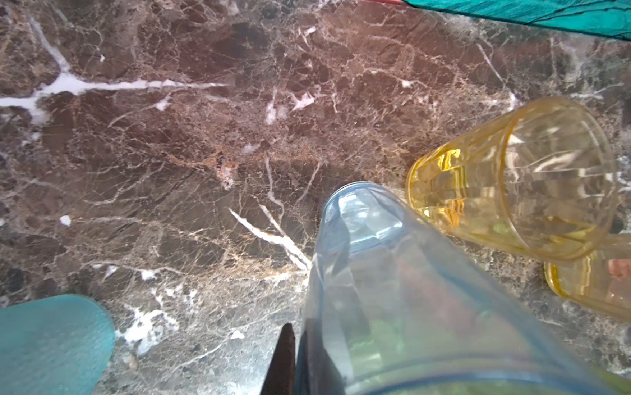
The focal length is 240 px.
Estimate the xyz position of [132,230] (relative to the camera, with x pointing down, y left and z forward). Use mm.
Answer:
(20, 122, 153)

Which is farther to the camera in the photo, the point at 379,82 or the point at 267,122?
the point at 379,82

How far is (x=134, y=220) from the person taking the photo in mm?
154

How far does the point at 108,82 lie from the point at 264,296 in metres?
0.173

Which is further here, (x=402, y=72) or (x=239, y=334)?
(x=402, y=72)

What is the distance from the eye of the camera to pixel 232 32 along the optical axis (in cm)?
17.6

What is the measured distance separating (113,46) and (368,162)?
19.7cm

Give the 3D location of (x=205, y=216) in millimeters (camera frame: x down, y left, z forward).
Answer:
(12, 78, 166)

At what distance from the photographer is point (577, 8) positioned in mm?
257

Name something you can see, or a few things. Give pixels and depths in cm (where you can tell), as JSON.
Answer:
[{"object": "blue tumbler", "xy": [373, 306]}, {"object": "marble table", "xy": [186, 138], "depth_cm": 16.5}, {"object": "amber tumbler", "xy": [514, 175]}, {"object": "teal tumbler", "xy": [30, 355], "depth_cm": 11.0}]

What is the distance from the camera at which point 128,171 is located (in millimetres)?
154

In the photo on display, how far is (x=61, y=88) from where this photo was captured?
5.73 inches

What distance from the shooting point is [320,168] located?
190mm

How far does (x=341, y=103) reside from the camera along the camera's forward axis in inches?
7.76

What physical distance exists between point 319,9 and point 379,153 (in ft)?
0.388

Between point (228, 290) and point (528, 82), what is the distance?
1.082ft

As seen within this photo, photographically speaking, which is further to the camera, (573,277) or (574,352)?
(574,352)

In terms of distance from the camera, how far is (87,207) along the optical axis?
0.147m
